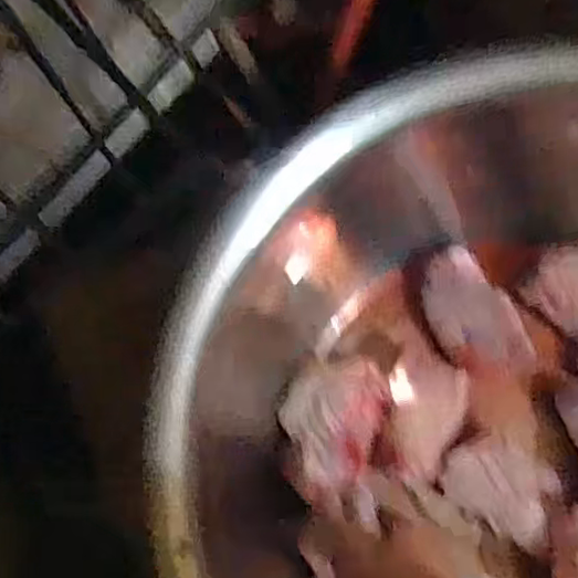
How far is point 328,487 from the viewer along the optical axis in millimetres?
610

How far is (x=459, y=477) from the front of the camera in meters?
0.627

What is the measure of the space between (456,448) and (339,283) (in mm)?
188

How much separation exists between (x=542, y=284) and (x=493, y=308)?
0.049m

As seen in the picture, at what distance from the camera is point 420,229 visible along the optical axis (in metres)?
0.673

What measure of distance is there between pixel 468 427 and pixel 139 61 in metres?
0.407

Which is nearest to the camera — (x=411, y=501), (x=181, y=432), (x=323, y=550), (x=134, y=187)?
(x=181, y=432)

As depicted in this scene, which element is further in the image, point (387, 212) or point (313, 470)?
point (387, 212)

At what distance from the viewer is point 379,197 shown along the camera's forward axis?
0.685 m

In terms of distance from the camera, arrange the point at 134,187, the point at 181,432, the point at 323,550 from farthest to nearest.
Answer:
the point at 134,187 → the point at 323,550 → the point at 181,432

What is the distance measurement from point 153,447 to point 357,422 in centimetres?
20.6

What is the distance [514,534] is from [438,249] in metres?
0.264

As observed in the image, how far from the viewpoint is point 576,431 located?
630mm

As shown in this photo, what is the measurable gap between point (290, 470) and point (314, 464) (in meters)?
0.025

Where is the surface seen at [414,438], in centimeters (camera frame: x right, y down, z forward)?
(11.2, 13.3, 62.4)

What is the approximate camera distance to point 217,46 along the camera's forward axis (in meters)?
0.659

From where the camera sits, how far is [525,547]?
601 mm

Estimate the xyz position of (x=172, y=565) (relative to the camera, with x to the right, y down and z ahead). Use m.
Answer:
(-0.078, 0.186, 0.463)

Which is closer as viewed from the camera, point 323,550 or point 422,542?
point 323,550

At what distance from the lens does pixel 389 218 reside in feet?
2.237

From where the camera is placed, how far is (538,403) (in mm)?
642

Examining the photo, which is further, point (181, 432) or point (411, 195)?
point (411, 195)

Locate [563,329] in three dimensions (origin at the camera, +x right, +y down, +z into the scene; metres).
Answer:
(0.244, 0.037, 0.637)
